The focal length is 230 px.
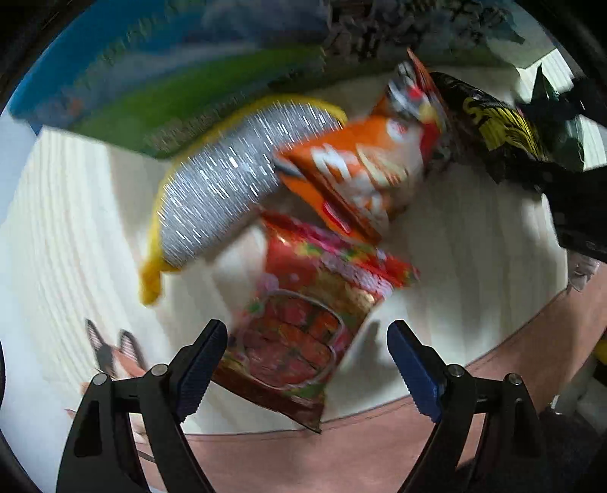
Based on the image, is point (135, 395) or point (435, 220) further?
point (435, 220)

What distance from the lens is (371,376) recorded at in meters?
0.144

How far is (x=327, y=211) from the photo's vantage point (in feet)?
0.334

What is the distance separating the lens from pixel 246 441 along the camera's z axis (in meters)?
0.173

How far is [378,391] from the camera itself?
0.480ft

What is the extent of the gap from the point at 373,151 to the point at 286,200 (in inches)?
2.41

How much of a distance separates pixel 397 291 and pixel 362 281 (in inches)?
1.31

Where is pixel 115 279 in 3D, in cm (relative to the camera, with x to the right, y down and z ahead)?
(-15.9, 1.9, 14.9)

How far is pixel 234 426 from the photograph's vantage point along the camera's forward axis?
0.170 metres

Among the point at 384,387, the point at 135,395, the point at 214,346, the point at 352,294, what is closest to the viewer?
the point at 135,395

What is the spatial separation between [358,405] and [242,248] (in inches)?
5.65

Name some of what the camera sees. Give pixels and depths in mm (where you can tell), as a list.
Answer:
- silver-and-yellow soft pouch (228, 190): 108 mm
- red snack packet (304, 322): 117 mm
- white mat (76, 235)
- orange snack bag (364, 167): 87 mm
- small fox-like toy (114, 353): 170 mm

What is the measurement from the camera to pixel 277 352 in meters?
0.119

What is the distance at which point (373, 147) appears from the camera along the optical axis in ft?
0.281

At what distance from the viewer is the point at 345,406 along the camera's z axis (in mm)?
151

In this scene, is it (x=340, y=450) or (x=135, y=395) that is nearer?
(x=135, y=395)

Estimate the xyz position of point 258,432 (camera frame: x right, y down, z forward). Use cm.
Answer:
(-4.3, 16.3, 16.9)

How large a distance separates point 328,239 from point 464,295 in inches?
3.98
